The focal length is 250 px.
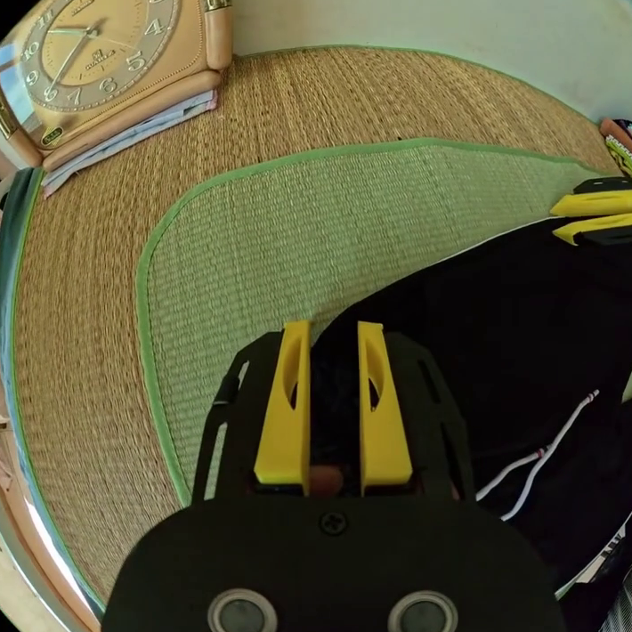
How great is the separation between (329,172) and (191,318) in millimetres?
205

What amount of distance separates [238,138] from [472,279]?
1.037ft

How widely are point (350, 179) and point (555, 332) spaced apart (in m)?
0.291

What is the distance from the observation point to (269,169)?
0.823 ft

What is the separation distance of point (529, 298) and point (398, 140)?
244 millimetres

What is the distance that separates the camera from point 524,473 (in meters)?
0.177

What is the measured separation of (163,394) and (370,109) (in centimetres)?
41.9

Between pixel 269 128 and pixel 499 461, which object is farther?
pixel 269 128

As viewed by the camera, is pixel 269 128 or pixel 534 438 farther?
pixel 269 128

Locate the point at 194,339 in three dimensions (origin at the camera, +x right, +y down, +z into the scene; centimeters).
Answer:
(-11.2, 2.0, 21.6)

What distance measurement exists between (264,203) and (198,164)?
114mm

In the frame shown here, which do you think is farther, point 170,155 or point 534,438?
point 170,155

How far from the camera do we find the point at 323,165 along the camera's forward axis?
0.823 ft

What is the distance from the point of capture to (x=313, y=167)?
0.250 metres

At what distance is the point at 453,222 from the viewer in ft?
0.784

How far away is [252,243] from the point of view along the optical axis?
9.21 inches

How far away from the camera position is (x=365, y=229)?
0.774ft

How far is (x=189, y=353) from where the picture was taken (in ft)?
0.703

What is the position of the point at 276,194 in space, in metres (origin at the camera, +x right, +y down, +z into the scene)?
(-0.042, -0.126, 0.245)

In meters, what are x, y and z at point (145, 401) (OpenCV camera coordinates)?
(-0.167, 0.078, 0.204)

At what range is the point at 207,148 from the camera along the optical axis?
0.261 m
